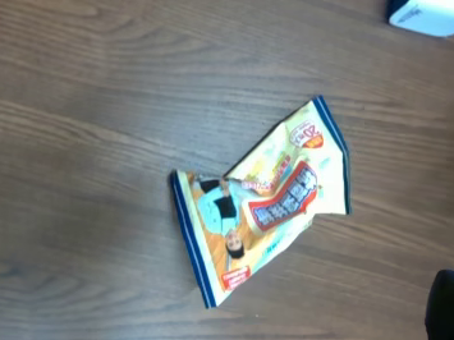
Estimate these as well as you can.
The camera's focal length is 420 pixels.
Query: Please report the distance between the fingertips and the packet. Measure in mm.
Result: 325
